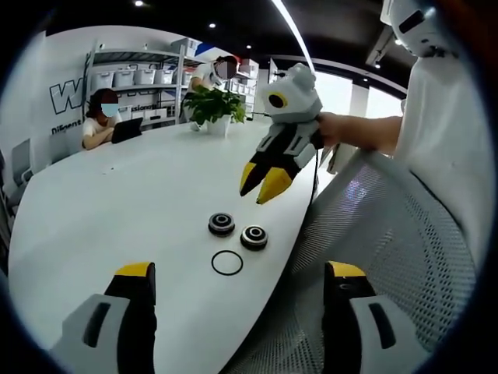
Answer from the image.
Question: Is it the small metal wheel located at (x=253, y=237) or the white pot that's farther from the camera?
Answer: The white pot.

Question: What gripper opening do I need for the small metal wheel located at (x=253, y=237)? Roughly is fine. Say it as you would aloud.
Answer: Forty-one millimetres.

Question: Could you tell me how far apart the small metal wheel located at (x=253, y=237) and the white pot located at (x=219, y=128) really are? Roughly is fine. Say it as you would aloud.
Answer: Eight hundred eleven millimetres.

